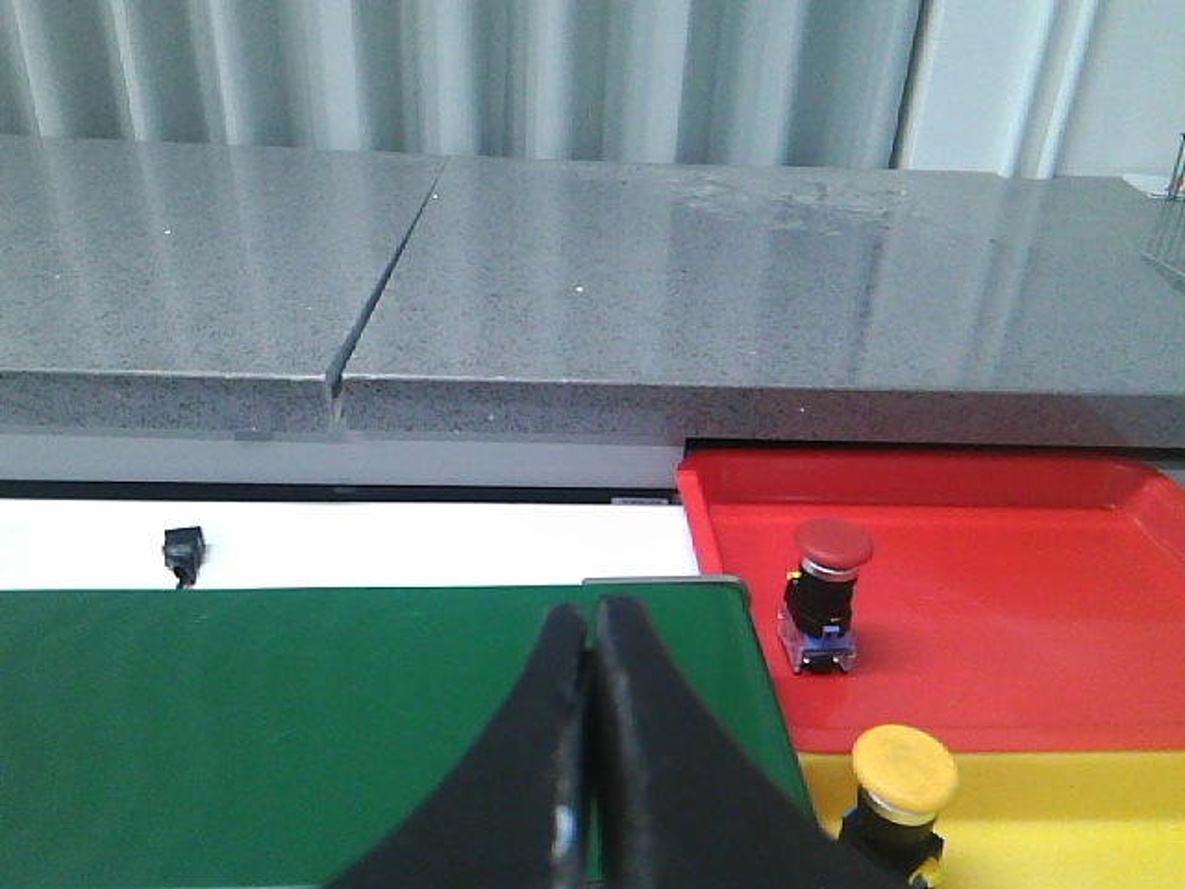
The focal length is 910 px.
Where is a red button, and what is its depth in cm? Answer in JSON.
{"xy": [837, 545], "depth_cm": 45.3}
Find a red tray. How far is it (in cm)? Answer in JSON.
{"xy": [1019, 625], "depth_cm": 51.9}
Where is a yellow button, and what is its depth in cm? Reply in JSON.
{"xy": [902, 763], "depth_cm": 33.6}
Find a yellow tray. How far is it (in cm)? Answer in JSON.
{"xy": [1034, 819], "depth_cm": 40.4}
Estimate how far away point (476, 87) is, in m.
1.083
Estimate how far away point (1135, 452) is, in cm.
60.8
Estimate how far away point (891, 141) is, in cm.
113.2
